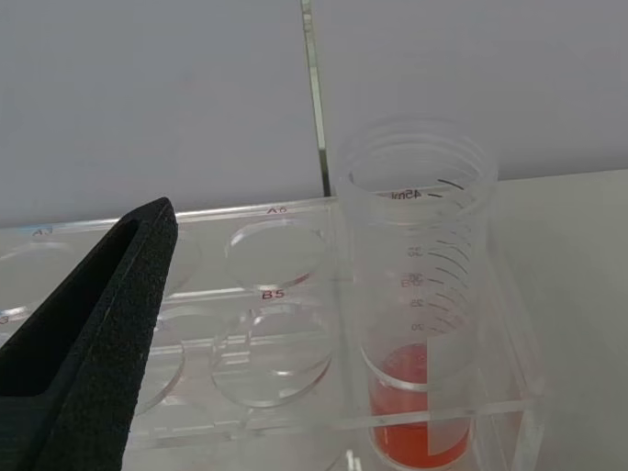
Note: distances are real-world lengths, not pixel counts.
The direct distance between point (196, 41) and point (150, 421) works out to 159 mm.
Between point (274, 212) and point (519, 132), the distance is 134 mm.
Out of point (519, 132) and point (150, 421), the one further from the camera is point (519, 132).
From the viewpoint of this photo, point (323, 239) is 289 mm away.
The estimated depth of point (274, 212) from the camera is 313 mm.
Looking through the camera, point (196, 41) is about 263 mm away.
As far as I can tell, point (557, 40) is 269 mm from the camera.
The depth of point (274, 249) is 286 mm.
